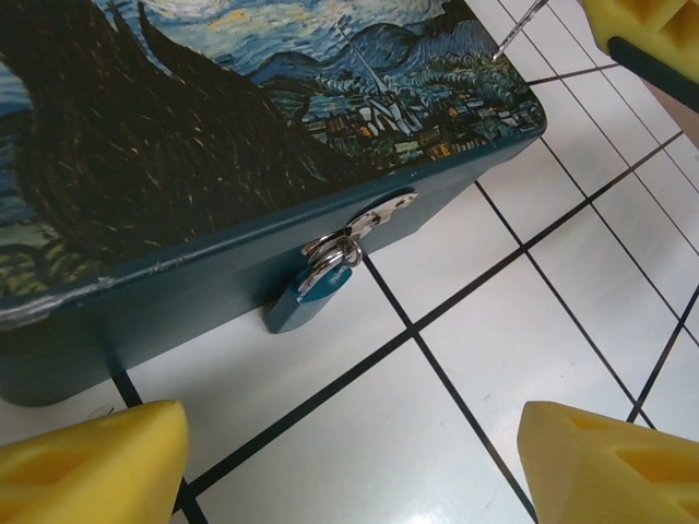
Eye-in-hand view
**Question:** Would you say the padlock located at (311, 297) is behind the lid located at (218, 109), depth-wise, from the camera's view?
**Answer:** Yep.

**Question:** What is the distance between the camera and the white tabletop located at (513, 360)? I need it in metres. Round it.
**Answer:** 0.20 m.

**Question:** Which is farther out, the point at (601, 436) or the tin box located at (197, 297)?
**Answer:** The tin box located at (197, 297).

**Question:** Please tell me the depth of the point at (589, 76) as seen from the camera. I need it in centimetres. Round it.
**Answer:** 41 cm.

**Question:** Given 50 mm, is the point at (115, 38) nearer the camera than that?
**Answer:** Nope.

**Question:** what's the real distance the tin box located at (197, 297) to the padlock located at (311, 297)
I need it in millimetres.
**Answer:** 39 mm.

